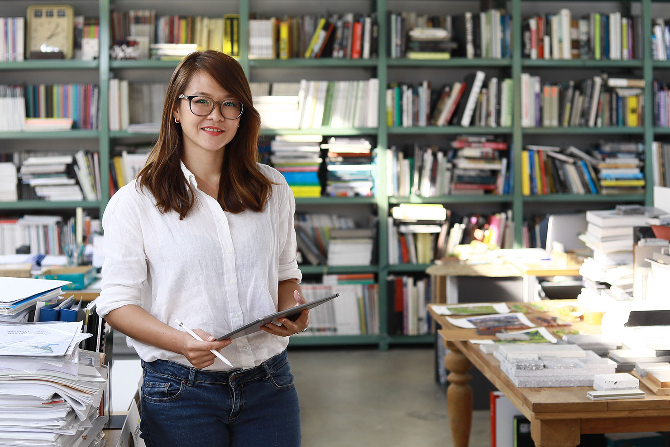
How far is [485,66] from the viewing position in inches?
181

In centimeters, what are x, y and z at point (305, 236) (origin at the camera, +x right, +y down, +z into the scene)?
(-20, 9, 443)

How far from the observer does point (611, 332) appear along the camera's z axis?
207 centimetres

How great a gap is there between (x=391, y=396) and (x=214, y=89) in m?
2.58

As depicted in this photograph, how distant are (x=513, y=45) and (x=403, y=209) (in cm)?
134

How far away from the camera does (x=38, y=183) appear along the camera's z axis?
4.17 metres

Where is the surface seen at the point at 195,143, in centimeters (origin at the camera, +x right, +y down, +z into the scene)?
(-30, -17, 139)

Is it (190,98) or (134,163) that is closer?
(190,98)

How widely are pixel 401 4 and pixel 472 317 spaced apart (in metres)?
2.91

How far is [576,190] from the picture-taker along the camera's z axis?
4.42 metres

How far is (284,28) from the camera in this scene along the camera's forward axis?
424 cm

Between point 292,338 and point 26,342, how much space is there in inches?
127

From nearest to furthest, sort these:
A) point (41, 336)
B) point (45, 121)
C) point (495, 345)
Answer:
point (41, 336), point (495, 345), point (45, 121)

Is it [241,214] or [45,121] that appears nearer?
[241,214]

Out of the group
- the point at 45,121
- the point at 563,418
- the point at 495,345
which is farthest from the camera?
the point at 45,121

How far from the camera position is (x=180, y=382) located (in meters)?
1.28

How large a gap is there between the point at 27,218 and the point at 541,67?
3731 mm

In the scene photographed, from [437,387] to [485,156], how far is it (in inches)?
64.2

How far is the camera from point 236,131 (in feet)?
4.79

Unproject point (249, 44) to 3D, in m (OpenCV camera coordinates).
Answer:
(-0.57, -1.19, 4.25)

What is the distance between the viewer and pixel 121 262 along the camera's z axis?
127 centimetres

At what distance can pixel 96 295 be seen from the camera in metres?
2.38

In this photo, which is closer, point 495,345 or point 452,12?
point 495,345
